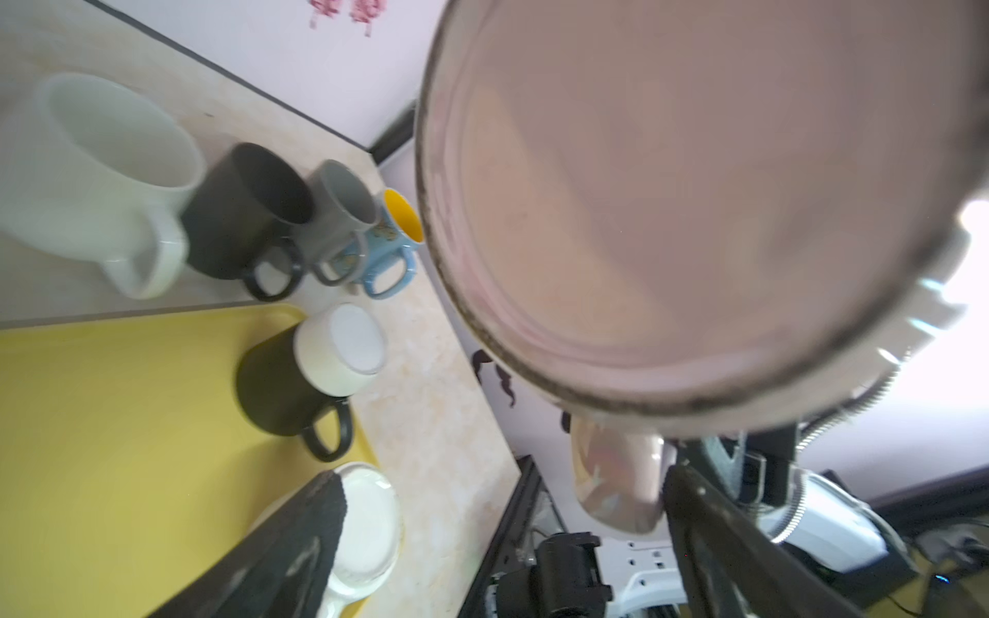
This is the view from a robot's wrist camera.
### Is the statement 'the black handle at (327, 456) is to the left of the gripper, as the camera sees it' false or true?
true

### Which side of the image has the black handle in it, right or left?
left

